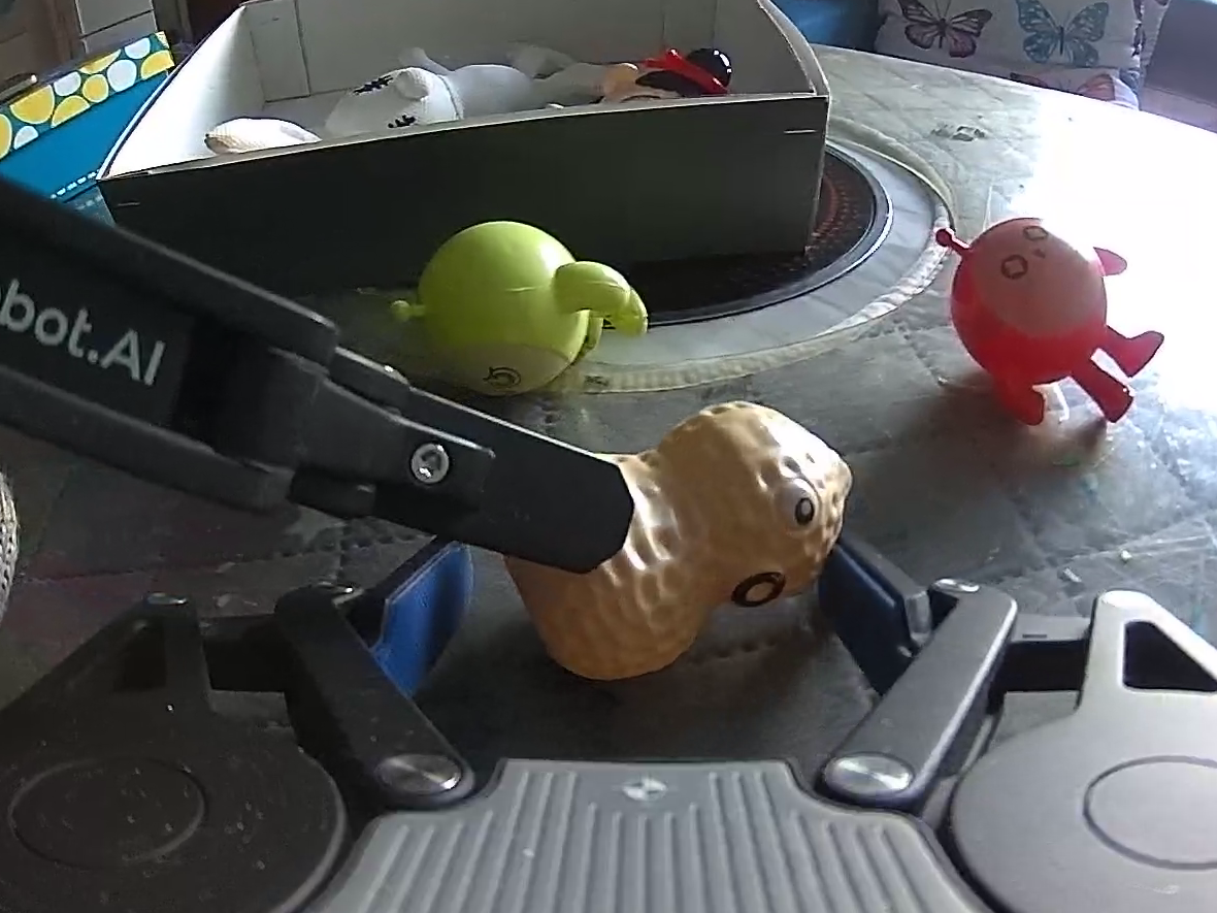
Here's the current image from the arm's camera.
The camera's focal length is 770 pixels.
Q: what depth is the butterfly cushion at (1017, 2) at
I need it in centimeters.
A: 132.4 centimeters
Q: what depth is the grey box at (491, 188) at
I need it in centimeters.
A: 26.1 centimeters
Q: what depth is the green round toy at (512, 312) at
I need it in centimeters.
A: 19.7 centimeters
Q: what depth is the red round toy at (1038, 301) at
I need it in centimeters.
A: 18.8 centimeters
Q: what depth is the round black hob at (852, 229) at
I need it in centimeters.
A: 31.8 centimeters
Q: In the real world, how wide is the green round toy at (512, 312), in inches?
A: 2.0 inches
